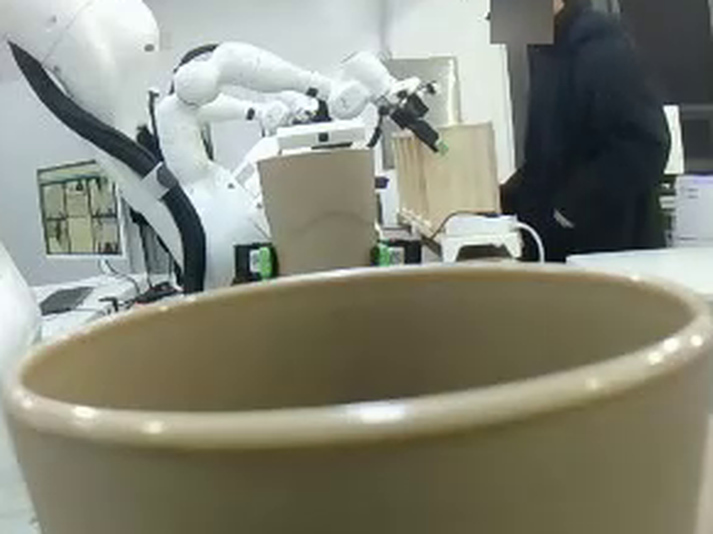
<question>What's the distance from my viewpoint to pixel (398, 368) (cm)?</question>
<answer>12.1 cm</answer>
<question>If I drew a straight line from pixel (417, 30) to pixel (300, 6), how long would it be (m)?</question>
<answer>0.780 m</answer>
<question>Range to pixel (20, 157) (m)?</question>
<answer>5.421 m</answer>
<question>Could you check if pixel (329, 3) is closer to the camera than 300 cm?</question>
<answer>no</answer>
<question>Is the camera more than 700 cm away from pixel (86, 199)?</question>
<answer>no</answer>
